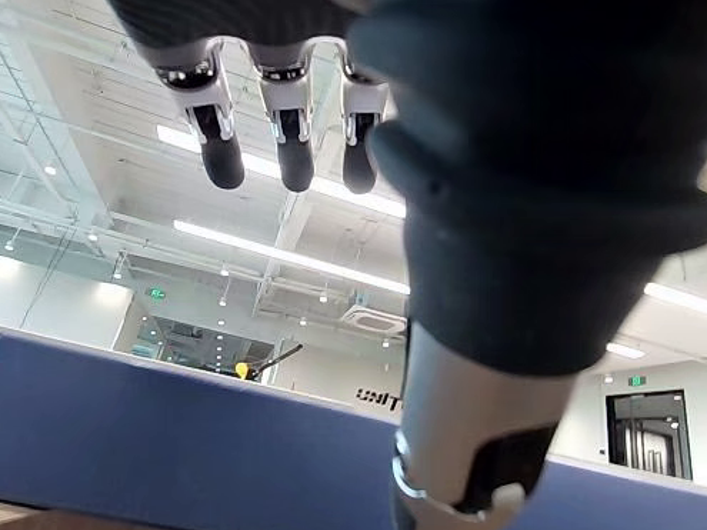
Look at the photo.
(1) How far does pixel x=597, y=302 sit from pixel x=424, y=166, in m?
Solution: 0.026 m
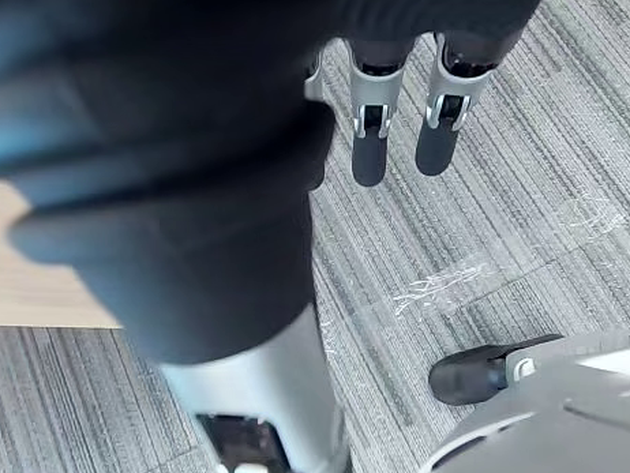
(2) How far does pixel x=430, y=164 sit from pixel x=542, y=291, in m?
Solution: 0.435 m
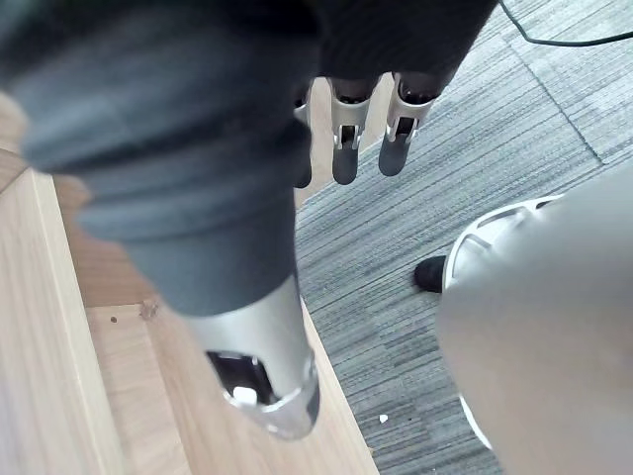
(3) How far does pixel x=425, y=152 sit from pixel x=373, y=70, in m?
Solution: 0.576 m
